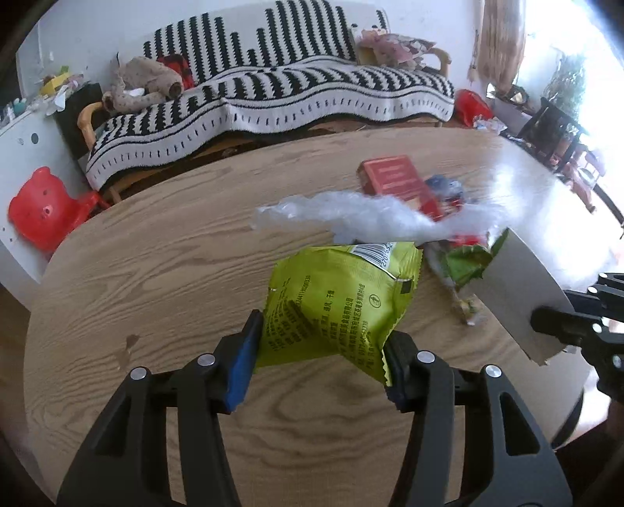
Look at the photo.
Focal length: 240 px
### Find the distance between pixel (374, 236) and the camera. Give it in cm. Tell me briefly.
13.9cm from the camera.

### How far away does the striped-blanketed sofa seen at (272, 90) sit from the point where this was shot, in cm? Tell me briefly.
It's roughly 68.4cm from the lens.

### Which object lies further away from the lens, the green wrapper seen at (335, 307) or pixel (333, 61)? Tell me briefly.
Pixel (333, 61), I'd say.

